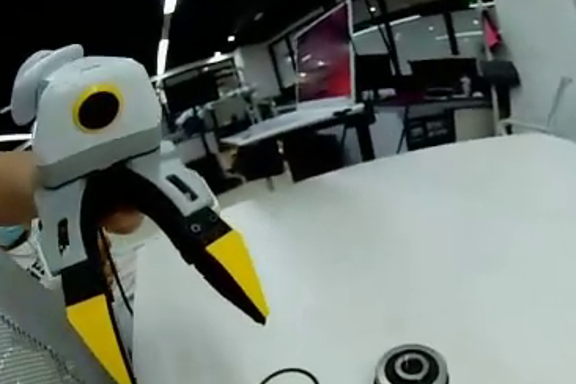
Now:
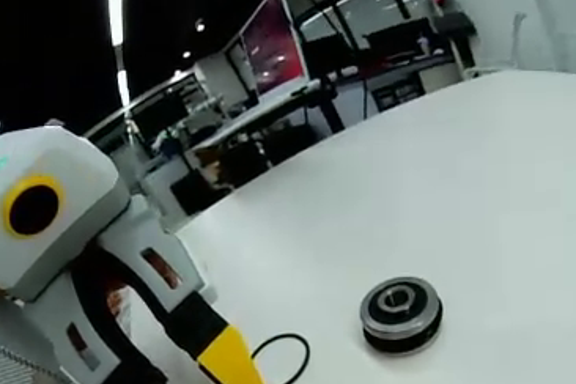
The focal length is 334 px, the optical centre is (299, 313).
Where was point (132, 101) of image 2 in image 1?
[167, 72]
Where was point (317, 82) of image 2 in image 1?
[361, 106]
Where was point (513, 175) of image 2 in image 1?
[532, 256]
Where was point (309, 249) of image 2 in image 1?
[329, 285]
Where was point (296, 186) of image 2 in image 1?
[321, 210]
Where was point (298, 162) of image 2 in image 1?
[326, 182]
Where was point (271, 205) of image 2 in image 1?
[294, 223]
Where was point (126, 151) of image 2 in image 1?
hidden
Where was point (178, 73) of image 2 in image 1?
[218, 54]
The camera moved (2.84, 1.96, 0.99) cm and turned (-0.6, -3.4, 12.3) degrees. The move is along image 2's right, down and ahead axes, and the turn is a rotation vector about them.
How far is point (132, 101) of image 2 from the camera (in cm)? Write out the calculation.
Same point in image 1: (167, 72)
Lens distortion: too large to triangulate
Depth ≈ 377.2 cm
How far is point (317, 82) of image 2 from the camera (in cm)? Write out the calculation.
Same point in image 1: (361, 106)
Lens distortion: too large to triangulate
Depth ≈ 52.8 cm
